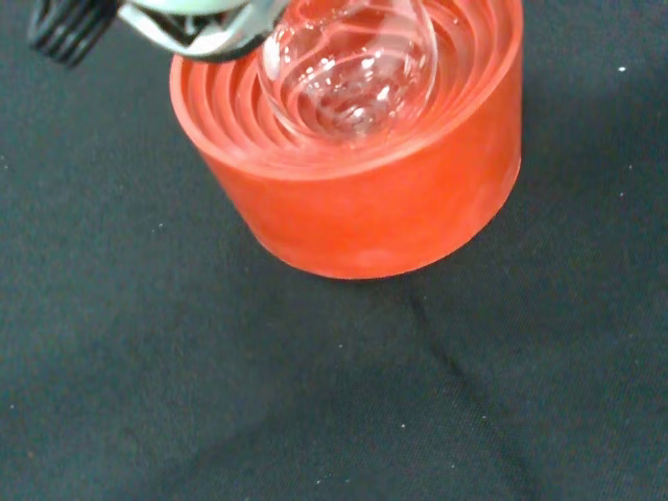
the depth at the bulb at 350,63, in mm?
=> 167 millimeters
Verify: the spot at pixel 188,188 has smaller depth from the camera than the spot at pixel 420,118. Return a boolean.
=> false
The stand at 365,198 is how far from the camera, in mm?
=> 154 millimeters
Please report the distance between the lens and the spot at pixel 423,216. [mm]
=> 166 millimeters
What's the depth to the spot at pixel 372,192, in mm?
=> 152 millimeters
